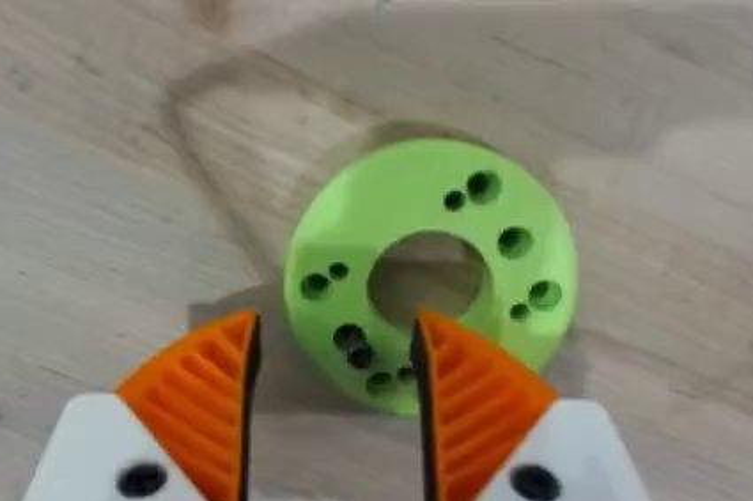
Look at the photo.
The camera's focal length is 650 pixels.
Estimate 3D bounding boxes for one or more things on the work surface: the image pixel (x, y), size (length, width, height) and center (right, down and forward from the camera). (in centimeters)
1. green plastic ring: [472, 193], [8.5, 7.8, 2.1], [1.4, 0.6, 20.5] cm

